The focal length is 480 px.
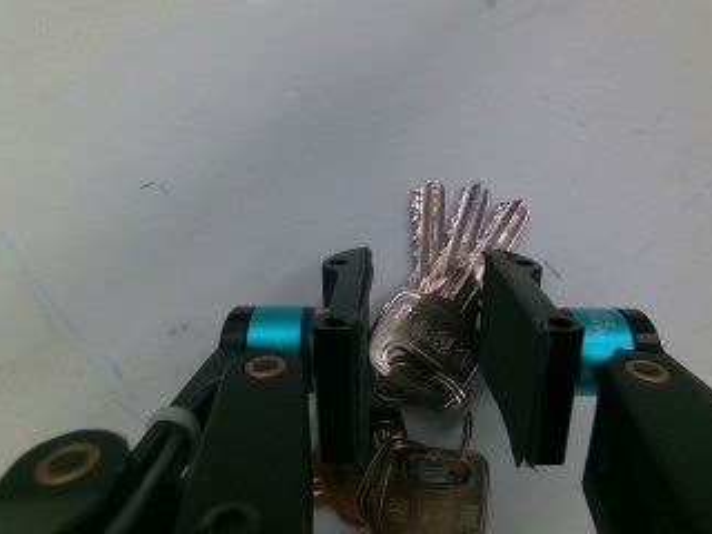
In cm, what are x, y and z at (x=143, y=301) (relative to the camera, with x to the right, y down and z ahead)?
(-5.0, 0.8, 11.6)

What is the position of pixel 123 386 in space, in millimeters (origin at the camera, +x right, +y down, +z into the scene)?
(-53, 27, 113)

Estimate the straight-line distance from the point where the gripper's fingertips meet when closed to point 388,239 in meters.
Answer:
0.016

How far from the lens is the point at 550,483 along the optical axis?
0.105 m

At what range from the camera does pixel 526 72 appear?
12.1cm

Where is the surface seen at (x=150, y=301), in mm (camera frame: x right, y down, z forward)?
(-48, 8, 116)

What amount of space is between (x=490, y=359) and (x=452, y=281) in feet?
0.085

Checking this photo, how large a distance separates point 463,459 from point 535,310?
48 millimetres

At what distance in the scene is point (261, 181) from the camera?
12.0 cm

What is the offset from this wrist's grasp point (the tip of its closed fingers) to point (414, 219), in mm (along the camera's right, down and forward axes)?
(-1, -19, 3)

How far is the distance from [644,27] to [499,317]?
3.73 inches

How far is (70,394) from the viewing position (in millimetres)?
114

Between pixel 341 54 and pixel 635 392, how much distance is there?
10.3cm

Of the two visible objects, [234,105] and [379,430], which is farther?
[234,105]

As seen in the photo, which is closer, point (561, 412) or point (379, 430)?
point (561, 412)

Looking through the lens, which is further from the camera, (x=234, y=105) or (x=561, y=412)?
(x=234, y=105)

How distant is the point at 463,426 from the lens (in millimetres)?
108

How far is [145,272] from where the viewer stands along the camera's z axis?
0.385 feet

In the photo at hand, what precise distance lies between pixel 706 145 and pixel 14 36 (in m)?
0.179

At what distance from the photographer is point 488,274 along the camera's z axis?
0.091 meters

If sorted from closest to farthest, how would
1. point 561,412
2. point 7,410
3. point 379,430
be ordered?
point 561,412
point 379,430
point 7,410

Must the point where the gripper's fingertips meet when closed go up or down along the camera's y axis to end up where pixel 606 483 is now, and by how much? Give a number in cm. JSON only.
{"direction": "down", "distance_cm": 2.4}

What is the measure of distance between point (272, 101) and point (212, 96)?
15 millimetres

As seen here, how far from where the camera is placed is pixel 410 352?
10.1cm

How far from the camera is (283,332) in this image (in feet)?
0.259

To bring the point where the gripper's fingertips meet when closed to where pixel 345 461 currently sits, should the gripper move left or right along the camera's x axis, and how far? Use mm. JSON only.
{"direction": "left", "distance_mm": 17}

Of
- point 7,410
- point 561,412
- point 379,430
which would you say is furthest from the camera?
point 7,410
